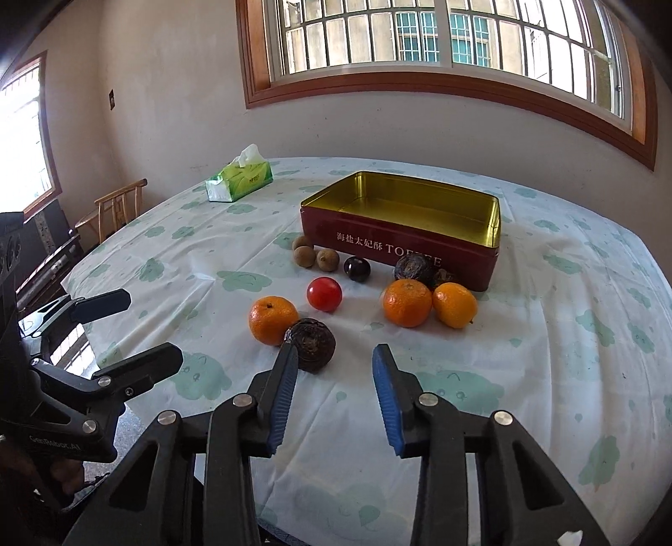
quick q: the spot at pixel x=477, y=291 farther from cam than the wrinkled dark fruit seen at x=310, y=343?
Yes
